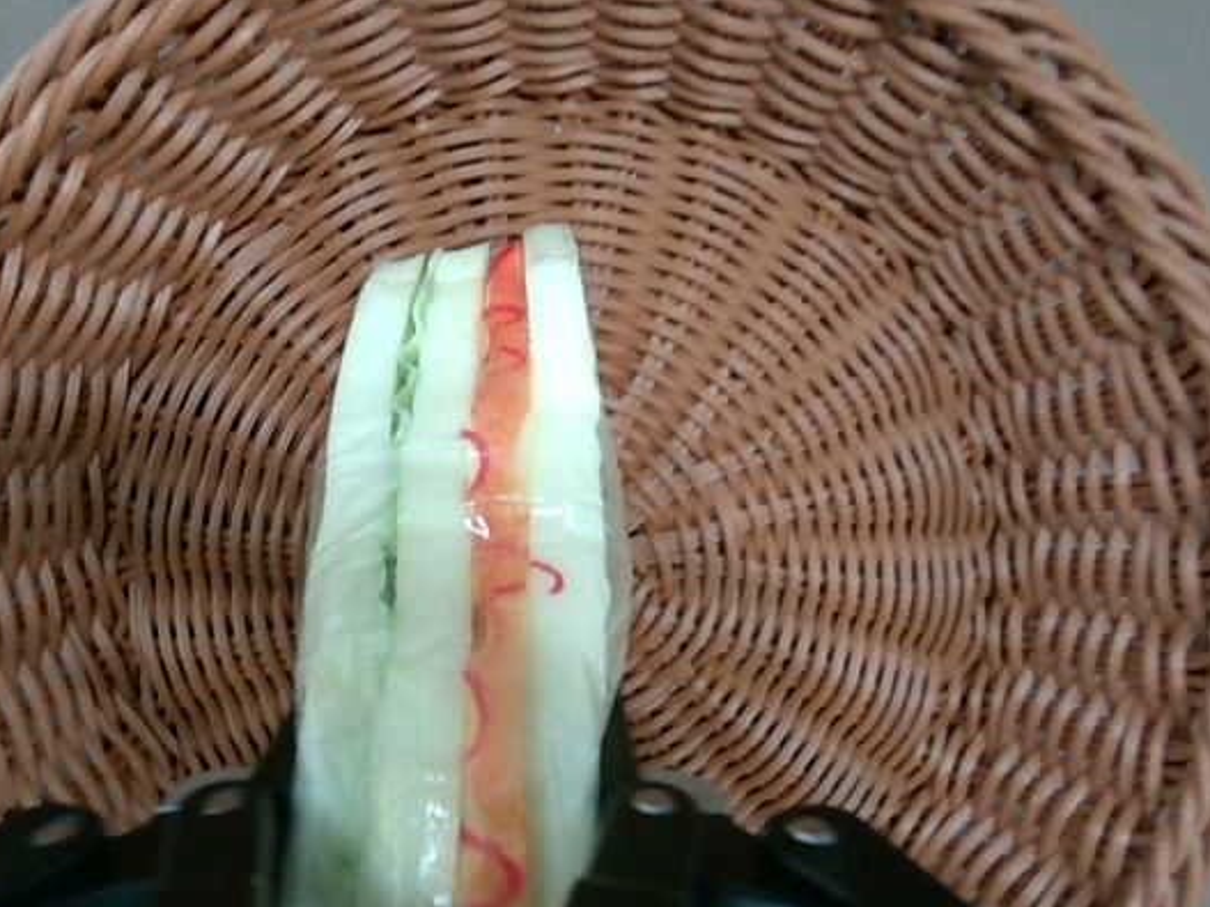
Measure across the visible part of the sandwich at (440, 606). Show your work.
Real size: about 5.1 cm
Edges: (306, 590), (625, 629)
Size in pixels = sqrt((625 - 306)^2 + (629 - 590)^2) = 321 px
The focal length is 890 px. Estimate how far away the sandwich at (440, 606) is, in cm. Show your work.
Depth = focal length * real size / size in pixels = 890 * 5.1 / 321 = 14.1 cm
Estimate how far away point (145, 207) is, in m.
0.191
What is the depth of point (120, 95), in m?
0.172
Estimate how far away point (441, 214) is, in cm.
21.2
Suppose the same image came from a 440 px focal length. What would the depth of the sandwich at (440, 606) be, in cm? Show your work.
Depth = focal length * real size / size in pixels = 440 * 5.1 / 321 = 7.0 cm
